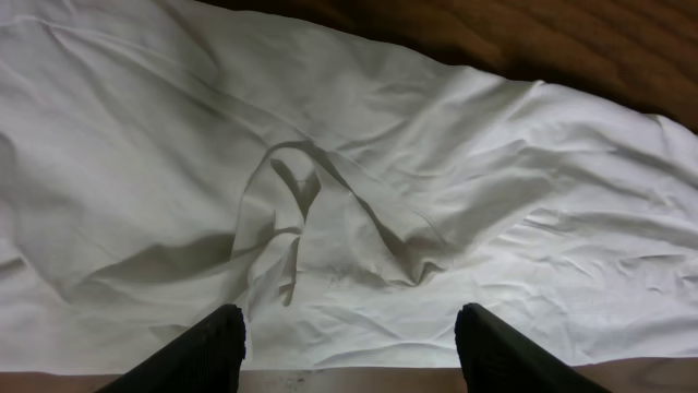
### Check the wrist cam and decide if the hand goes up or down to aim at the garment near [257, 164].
up

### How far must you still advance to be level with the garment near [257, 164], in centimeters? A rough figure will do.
8

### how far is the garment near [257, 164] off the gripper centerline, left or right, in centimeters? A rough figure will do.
4 to the left

